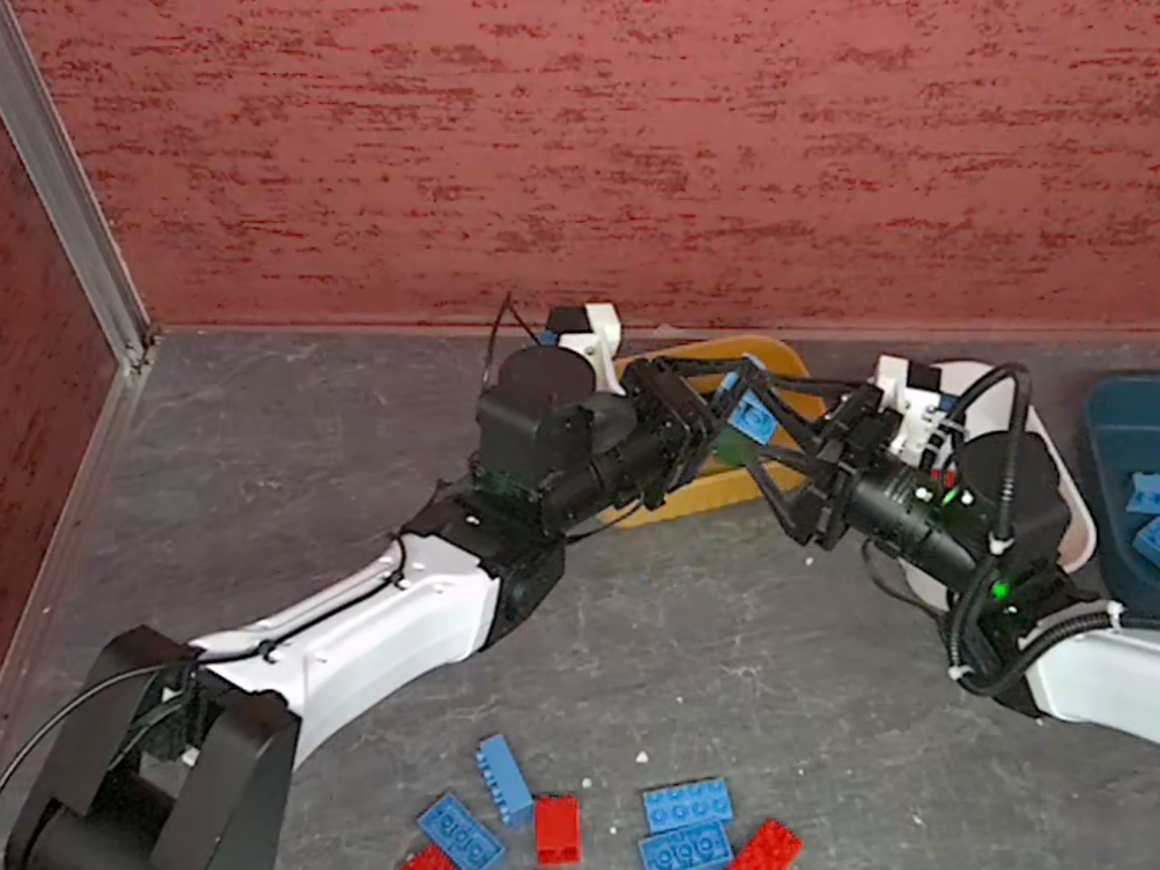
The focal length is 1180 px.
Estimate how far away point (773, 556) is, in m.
1.07
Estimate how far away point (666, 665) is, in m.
1.00
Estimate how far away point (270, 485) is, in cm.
111.8
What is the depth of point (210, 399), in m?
1.19
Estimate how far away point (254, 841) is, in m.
0.47
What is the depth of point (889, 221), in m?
1.15
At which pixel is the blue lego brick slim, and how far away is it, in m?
(505, 773), 0.909 m
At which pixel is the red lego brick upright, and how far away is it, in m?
(560, 817), 0.907 m
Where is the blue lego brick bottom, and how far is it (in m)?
(453, 826), 0.894 m
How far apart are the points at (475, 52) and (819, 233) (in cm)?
37.4
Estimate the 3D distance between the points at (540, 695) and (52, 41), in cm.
70.1
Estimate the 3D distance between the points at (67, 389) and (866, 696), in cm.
82.5
